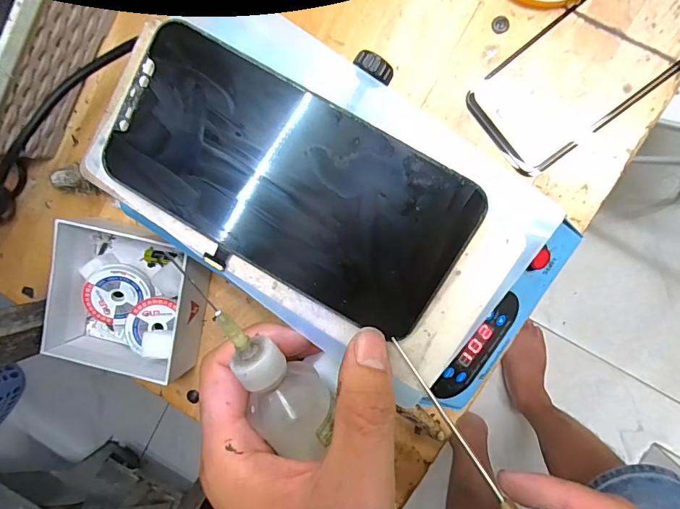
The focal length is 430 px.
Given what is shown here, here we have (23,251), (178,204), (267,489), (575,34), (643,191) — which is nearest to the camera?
(267,489)

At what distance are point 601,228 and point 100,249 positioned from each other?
97.5 cm

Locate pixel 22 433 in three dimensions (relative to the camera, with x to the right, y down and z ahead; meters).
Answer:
(-0.889, 0.502, 1.205)

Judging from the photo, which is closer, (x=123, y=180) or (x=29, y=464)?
(x=123, y=180)

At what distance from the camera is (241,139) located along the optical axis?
0.180m

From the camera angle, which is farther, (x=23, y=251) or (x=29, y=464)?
(x=29, y=464)

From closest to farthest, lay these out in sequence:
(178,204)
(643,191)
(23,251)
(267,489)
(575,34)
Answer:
1. (267,489)
2. (178,204)
3. (575,34)
4. (23,251)
5. (643,191)

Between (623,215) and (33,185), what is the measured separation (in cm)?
104.2

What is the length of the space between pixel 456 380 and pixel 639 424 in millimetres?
978

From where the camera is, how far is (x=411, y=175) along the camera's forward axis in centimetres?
17.1

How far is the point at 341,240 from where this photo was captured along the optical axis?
0.589ft

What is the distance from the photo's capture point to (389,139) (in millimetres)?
171

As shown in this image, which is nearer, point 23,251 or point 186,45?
point 186,45

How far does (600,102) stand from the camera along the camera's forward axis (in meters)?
0.287

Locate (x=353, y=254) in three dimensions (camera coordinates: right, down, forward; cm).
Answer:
(0.6, 0.0, 18.0)

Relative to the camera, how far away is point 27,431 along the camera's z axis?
1212 millimetres

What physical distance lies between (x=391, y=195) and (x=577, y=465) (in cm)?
72.6

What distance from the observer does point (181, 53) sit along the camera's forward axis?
7.12 inches

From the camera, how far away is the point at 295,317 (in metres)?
0.192

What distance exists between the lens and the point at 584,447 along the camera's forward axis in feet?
2.294

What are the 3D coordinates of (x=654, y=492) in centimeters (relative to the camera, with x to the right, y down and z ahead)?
(39.1, 29.7, 53.5)

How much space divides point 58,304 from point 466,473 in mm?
809

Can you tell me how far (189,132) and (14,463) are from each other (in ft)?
4.730
